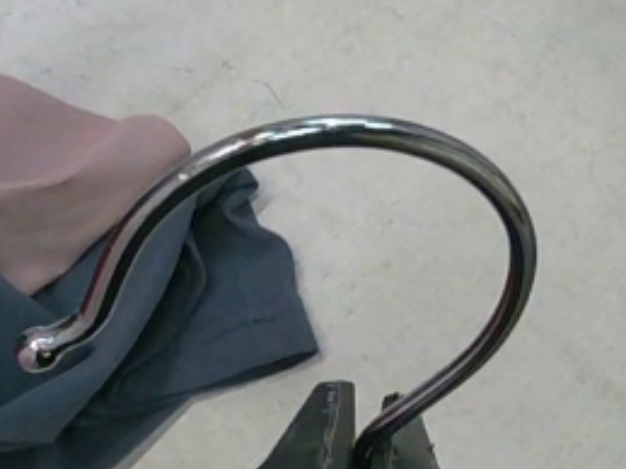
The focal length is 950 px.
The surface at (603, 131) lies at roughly 39.9 centimeters from the camera.
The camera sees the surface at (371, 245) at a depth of 38.8 centimeters.
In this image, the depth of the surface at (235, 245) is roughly 37.7 centimeters.
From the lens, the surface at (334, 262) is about 38.7 centimeters away.
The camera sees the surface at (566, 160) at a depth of 39.5 centimeters.
